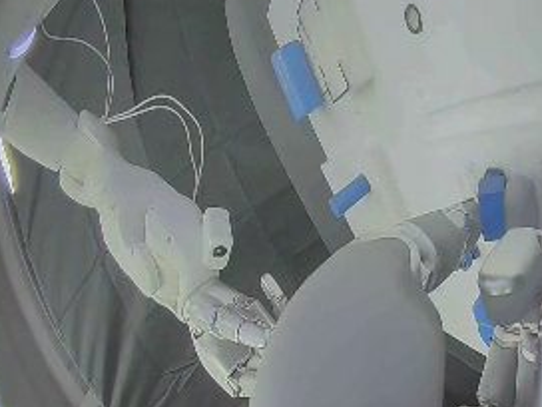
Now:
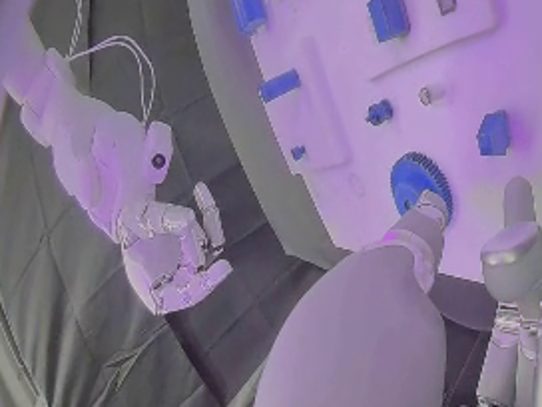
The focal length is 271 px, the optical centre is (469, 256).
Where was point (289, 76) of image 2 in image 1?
[358, 184]
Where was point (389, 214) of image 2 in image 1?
[467, 313]
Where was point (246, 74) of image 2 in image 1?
[303, 138]
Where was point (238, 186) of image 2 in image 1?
[294, 205]
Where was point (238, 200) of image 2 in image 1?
[294, 218]
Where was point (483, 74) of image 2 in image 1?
out of view
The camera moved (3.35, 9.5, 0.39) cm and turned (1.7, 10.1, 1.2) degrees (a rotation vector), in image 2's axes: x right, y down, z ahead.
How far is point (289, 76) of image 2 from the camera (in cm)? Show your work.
Same point in image 1: (358, 184)
Lens distortion: too large to triangulate
Depth ≈ 20.4 cm
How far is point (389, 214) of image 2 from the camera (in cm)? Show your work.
Same point in image 1: (467, 313)
Lens distortion: too large to triangulate
Depth ≈ 28.2 cm
